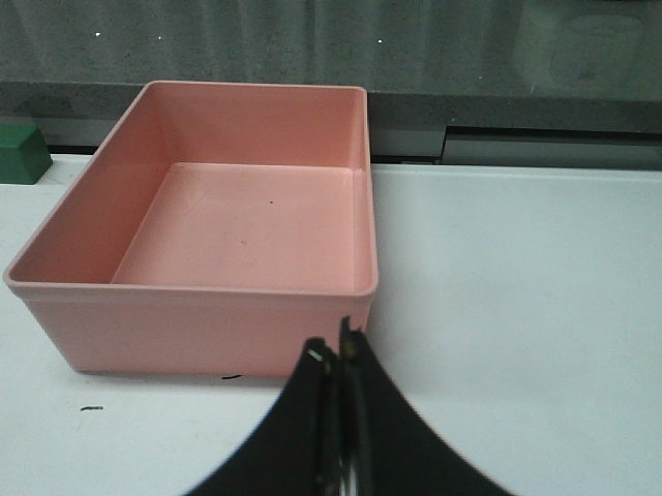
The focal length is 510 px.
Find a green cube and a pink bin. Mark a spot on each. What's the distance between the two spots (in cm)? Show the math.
Green cube: at (26, 160), depth: about 56.6 cm
Pink bin: at (208, 245), depth: about 49.8 cm
Gap across the image: about 23.4 cm
Depth gap = 56.6 - 49.8 = 6.8 cm
Total distance = sqrt(gap across the image^2 + depth gap^2) = sqrt(23.4^2 + 6.8^2) = 24.4 cm
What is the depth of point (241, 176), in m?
0.59
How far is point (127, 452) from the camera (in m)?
0.34
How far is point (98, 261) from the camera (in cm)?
43.3
